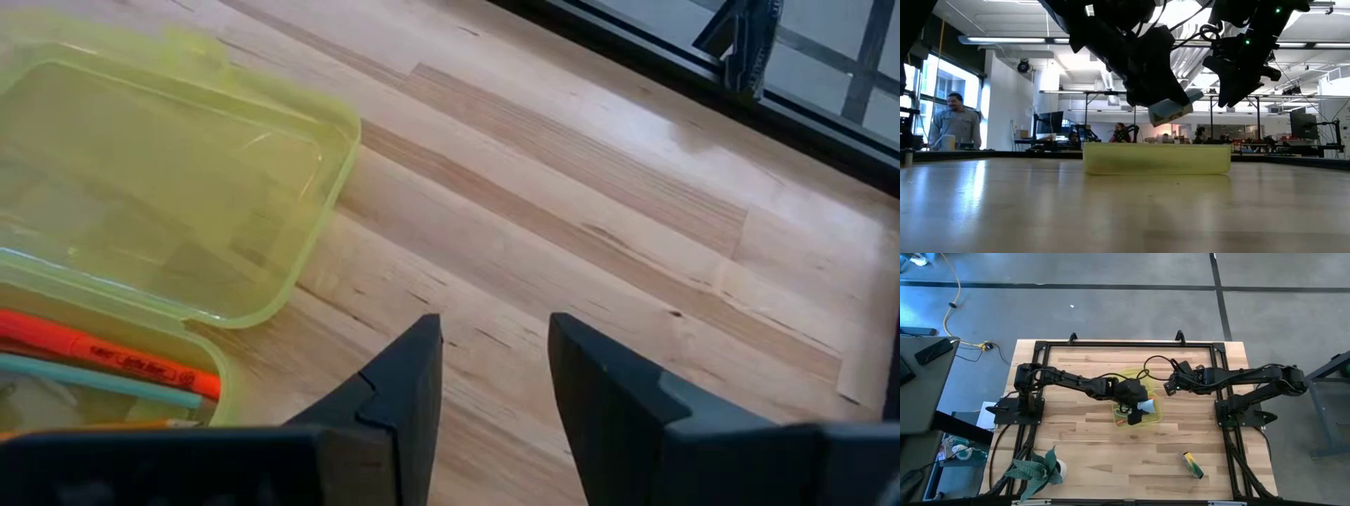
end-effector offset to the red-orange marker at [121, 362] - 171 mm to the left / 67 mm down / 85 mm forward
